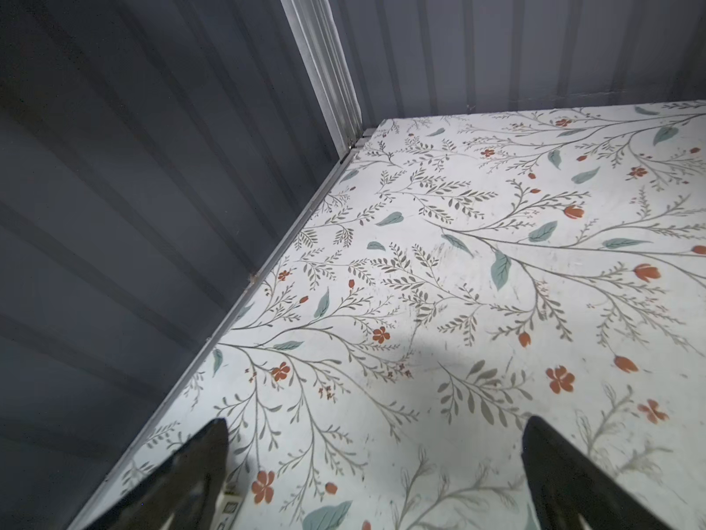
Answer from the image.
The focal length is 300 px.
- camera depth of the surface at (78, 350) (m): 0.276
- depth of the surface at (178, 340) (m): 0.349
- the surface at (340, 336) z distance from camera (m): 0.259
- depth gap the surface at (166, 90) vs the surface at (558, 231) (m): 0.053
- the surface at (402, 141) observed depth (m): 0.427
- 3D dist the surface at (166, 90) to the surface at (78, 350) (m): 0.236
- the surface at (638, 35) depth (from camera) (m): 0.294
